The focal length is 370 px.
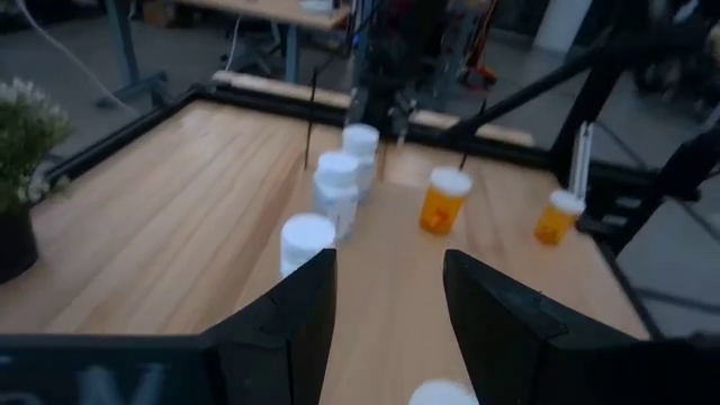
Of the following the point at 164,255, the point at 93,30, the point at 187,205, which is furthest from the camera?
the point at 93,30

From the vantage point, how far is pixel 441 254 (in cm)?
40.6

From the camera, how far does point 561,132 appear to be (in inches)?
27.30

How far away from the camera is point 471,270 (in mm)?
89

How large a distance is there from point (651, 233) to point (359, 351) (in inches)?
105.30

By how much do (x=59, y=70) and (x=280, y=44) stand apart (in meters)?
1.757

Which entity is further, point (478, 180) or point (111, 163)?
point (478, 180)

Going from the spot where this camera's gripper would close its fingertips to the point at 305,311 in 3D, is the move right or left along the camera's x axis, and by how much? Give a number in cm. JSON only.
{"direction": "left", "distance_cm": 2.1}

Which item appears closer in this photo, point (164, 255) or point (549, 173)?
point (164, 255)

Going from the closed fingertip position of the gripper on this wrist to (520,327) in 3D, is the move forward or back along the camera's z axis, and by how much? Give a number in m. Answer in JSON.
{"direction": "back", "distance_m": 0.044}

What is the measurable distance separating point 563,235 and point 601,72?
308mm

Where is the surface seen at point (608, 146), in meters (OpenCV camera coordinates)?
(2.241, -0.538, 3.296)

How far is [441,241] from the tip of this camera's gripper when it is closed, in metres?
0.326

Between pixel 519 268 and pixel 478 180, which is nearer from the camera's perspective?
pixel 519 268

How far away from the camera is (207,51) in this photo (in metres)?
3.704

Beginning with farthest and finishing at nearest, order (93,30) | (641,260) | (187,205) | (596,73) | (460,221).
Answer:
(93,30) → (641,260) → (596,73) → (460,221) → (187,205)

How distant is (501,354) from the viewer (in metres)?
0.073

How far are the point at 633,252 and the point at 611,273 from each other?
1.982m

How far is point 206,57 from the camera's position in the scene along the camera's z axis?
351.6cm

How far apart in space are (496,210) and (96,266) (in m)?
0.532

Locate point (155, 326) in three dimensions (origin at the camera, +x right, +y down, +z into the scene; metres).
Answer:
(-0.188, 0.110, 0.328)

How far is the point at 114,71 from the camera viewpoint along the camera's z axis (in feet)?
9.545

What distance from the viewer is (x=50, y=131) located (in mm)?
311

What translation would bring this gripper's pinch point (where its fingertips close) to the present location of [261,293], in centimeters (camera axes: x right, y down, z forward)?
(-10.0, 5.9, 21.4)

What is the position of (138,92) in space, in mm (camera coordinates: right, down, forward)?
(-1687, -852, 2722)

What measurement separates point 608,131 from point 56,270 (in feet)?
12.598

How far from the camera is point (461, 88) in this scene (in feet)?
13.058
